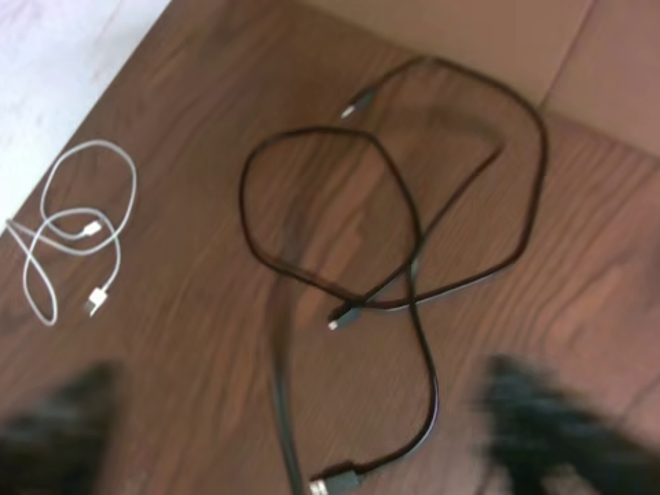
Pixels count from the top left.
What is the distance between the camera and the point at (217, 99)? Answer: It's roughly 47.3 cm from the lens.
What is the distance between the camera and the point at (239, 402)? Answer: It's roughly 39.2 cm from the lens.
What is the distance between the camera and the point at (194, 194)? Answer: It's roughly 45.1 cm from the lens.
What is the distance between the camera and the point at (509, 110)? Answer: It's roughly 40.8 cm from the lens.
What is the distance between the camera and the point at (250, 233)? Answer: It's roughly 42.8 cm from the lens.
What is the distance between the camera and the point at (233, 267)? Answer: It's roughly 42.4 cm from the lens.
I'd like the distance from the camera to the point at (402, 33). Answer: Around 42.6 cm.
